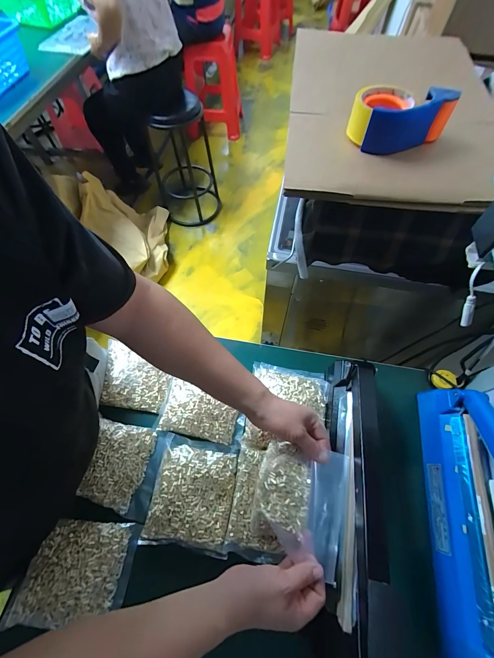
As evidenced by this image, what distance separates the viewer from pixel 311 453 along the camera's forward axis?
428mm

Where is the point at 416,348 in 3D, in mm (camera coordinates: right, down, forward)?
(433, 51, 725)

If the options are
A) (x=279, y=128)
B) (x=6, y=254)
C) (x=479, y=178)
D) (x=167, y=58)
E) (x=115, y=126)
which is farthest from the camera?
(x=279, y=128)

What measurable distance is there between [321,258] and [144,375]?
428 mm

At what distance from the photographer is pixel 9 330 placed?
0.675 ft

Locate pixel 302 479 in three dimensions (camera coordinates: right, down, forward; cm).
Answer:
(8.4, 23.0, 43.5)

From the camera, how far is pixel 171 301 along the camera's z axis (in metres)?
0.39

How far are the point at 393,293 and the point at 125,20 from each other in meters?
1.37

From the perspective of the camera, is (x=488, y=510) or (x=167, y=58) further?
(x=167, y=58)

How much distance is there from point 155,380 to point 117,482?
0.633ft

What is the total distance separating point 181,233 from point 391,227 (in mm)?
1454

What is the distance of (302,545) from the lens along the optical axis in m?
0.39

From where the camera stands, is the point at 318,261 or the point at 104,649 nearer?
the point at 104,649

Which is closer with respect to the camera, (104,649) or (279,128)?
(104,649)

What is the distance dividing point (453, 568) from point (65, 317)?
24.71 inches

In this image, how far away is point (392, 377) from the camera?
61.4 cm

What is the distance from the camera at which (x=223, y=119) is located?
1.98 m

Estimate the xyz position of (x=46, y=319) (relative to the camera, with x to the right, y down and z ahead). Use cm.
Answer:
(-17.7, -0.9, 25.1)

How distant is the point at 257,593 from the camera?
12.85 inches

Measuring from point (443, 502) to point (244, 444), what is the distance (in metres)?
0.34

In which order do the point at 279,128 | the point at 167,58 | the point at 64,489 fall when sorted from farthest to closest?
1. the point at 279,128
2. the point at 167,58
3. the point at 64,489

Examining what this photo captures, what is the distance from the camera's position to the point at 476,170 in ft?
1.32

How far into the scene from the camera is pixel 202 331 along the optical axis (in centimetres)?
41.0
